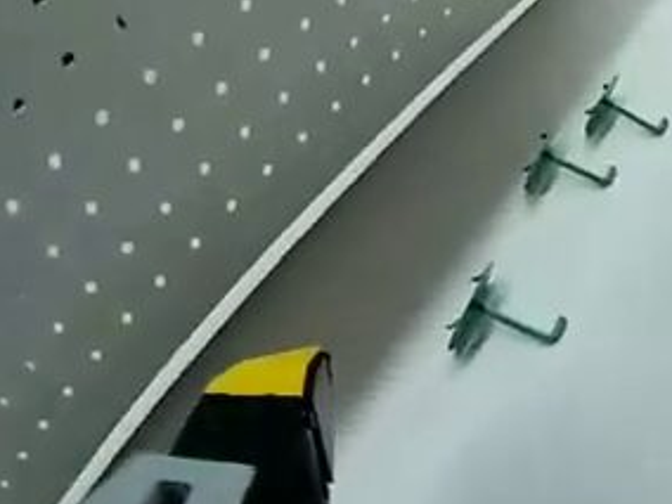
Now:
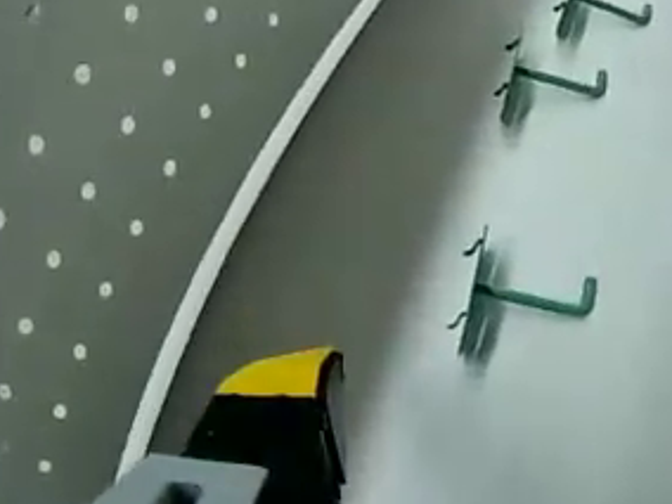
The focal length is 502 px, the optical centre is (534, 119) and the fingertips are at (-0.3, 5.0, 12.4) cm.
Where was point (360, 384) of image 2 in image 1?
[348, 391]
